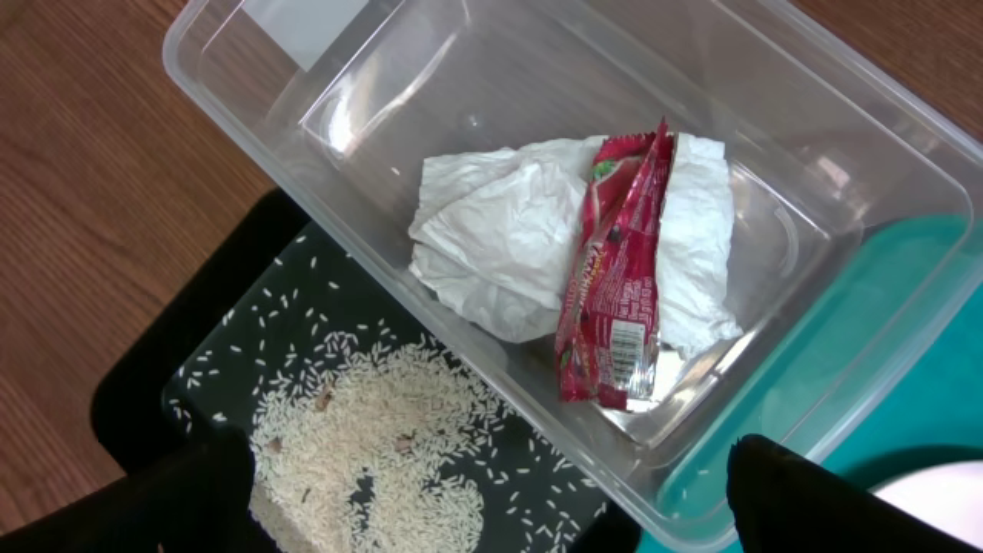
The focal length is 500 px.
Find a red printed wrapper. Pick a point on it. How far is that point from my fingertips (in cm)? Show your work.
Where the fingertips would meet: pixel (488, 454), depth ≈ 9.5 cm
Red printed wrapper: pixel (608, 315), depth ≈ 24.0 cm
Forward = object depth − fingertip depth = 24.0 − 9.5 = 14.5 cm
Right of the fingertips ≈ 5.6 cm
Down from the fingertips ≈ -1.6 cm
Distance = √(forward² + right² + down²) = √(14.5² + 5.6² + (-1.6)²) = 15.6 cm
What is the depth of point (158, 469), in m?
0.073
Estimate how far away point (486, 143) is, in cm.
30.4
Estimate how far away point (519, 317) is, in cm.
24.6
